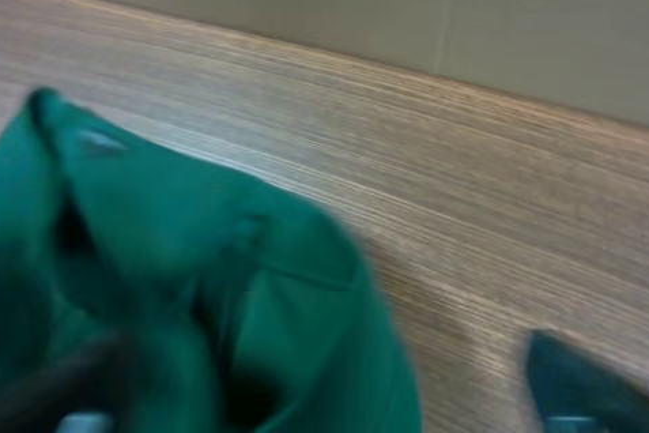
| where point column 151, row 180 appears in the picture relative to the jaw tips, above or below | above |
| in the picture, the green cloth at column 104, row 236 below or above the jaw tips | above |
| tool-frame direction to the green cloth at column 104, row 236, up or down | down |
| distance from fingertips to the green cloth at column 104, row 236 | 239 mm |
